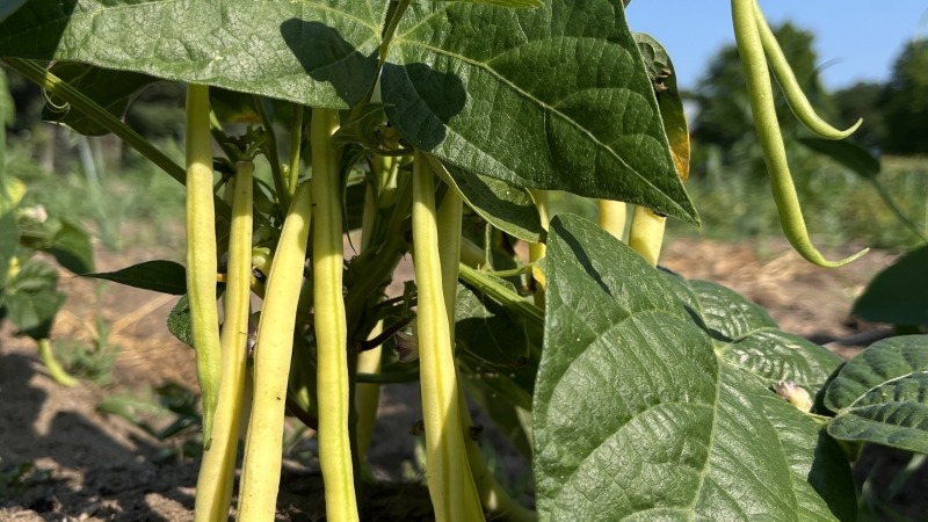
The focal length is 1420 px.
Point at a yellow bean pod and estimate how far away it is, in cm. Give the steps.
Pixel: (203, 255)
Opposite edges: (196, 85), (207, 447)
Size in the image = √((207 - 196)² + (447 - 85)²) = 362 px
Physical size ≈ 12.5 cm
Distance from the camera = focal length · physical size / size in the image = 1420 · 12.5 / 362 = 49.0 cm
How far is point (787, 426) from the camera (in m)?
0.516
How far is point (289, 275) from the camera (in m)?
0.490
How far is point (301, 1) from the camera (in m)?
0.476
